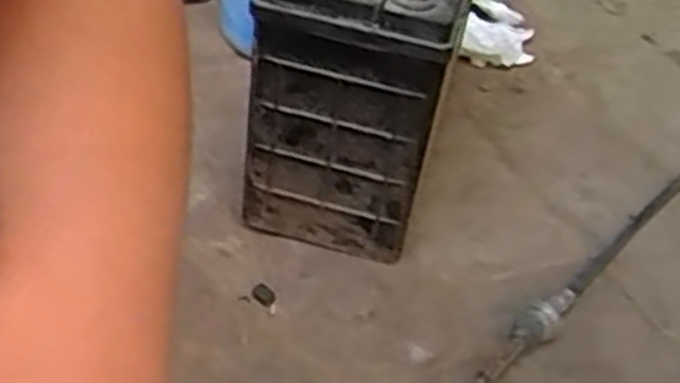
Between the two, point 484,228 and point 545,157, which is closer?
point 484,228

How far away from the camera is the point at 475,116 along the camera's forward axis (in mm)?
782

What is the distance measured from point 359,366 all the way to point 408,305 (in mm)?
62

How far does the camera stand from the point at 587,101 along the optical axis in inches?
31.69

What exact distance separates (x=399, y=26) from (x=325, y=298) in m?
0.203

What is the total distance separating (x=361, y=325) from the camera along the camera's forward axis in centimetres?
59.5

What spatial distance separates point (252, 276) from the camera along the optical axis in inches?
24.40

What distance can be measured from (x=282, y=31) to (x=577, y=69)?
0.401 m

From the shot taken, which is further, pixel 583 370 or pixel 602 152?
pixel 602 152

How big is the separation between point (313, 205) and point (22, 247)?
0.429m

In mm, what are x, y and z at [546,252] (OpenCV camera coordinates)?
(151, 44, 651)

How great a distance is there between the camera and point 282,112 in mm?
573

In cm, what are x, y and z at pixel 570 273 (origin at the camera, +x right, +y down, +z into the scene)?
(16.2, 5.7, 62.6)

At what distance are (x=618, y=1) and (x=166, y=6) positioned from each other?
0.802m

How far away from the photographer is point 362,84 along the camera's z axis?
1.779 feet

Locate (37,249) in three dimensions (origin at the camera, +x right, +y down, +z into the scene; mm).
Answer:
(-68, 13, 194)

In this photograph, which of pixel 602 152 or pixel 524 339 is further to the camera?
pixel 602 152

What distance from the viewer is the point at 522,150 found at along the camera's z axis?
74.8 cm

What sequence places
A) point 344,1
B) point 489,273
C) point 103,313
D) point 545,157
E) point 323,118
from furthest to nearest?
point 545,157 → point 489,273 → point 323,118 → point 344,1 → point 103,313

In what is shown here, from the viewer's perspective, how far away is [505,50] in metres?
0.840

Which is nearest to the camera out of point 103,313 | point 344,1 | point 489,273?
point 103,313

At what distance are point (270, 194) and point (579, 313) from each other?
22.9 cm

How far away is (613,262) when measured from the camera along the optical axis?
648 mm
